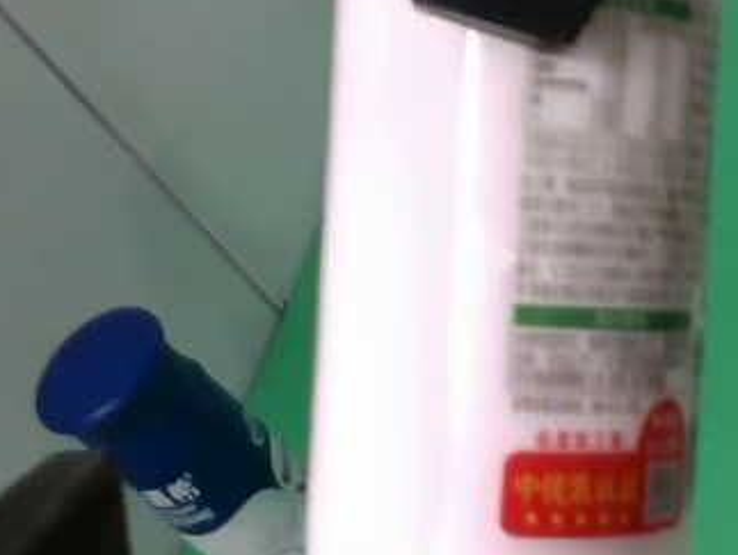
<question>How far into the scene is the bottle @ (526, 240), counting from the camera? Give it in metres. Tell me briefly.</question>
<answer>Roughly 0.108 m.</answer>
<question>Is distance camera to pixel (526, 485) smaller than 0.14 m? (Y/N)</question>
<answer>Y</answer>
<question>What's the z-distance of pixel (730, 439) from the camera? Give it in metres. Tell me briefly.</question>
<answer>Somewhere near 0.369 m.</answer>
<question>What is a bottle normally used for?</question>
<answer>It is used to hold and pour or dispense liquids.</answer>
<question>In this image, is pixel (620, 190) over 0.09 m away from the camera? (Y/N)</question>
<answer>Y</answer>
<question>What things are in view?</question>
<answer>Two bottles, a green surface, a pale grey surface, and dark gripper parts.</answer>
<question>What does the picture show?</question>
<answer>A close-up of a white container with a printed label, next to a blue-topped container, with green and pale grey surfaces behind them.</answer>
